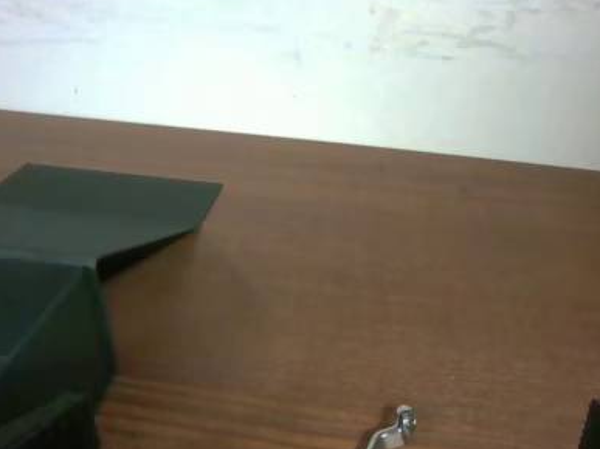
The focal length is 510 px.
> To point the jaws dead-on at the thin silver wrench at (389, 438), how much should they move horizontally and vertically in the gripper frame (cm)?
2.8cm to the right / 14.7cm down
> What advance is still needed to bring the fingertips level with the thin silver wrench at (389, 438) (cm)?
about 13.7cm
